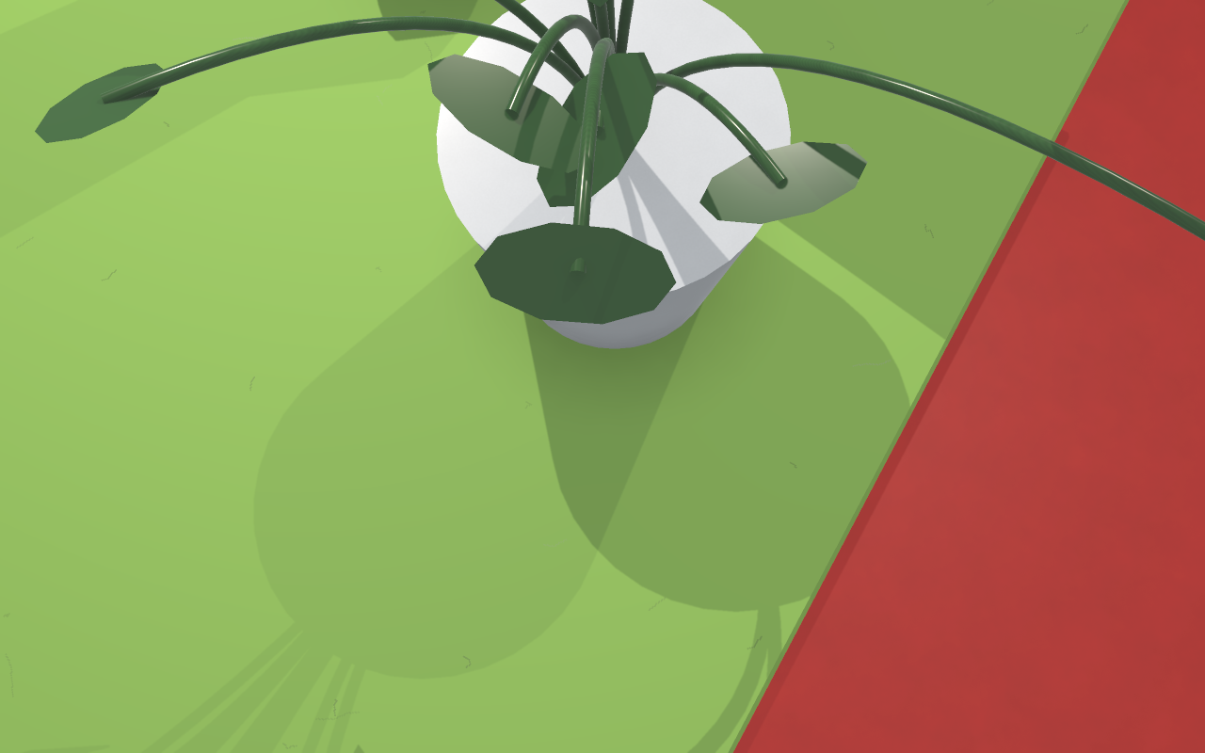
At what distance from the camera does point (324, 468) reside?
612 millimetres

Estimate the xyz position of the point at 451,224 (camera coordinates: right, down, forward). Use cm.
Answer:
(-7.3, -7.3, 64.5)

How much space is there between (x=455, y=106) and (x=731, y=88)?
208mm

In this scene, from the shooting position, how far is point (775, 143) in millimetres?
519

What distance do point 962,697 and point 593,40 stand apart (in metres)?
1.224

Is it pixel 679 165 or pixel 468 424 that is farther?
pixel 468 424

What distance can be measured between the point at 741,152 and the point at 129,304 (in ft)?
1.003

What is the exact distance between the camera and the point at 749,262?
2.092 feet

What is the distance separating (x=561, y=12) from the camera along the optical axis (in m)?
0.537

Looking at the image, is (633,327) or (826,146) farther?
(633,327)

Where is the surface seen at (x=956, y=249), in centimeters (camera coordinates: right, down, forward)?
(16.8, -6.0, 63.8)

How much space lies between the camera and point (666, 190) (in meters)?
0.514

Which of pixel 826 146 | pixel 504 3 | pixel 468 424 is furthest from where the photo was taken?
pixel 468 424

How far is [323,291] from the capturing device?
636 millimetres

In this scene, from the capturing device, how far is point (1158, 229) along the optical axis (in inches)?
64.43

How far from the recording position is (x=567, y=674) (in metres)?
0.584

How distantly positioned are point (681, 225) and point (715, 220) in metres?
0.013

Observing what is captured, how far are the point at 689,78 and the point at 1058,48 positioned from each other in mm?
242

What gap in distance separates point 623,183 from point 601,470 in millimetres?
150

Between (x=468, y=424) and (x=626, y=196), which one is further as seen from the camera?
(x=468, y=424)

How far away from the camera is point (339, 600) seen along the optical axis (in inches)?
23.41

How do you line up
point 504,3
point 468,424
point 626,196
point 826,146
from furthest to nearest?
point 468,424 > point 626,196 > point 504,3 > point 826,146

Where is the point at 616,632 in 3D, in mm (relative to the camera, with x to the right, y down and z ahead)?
(6, 112, 589)
